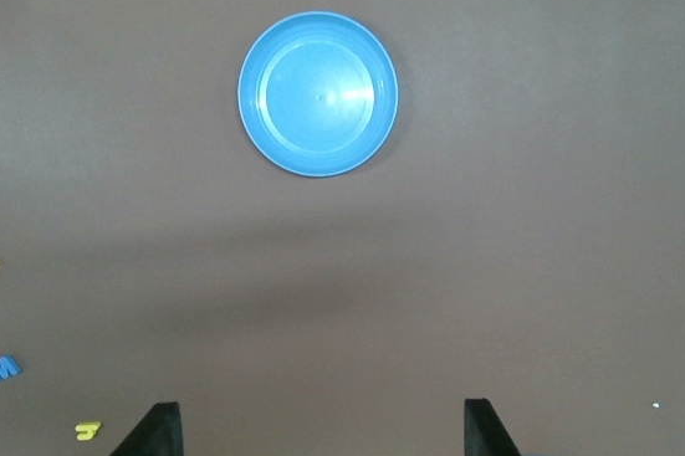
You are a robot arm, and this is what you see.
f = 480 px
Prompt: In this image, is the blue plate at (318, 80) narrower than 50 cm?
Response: Yes.

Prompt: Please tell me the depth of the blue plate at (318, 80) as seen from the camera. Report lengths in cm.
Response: 60.3

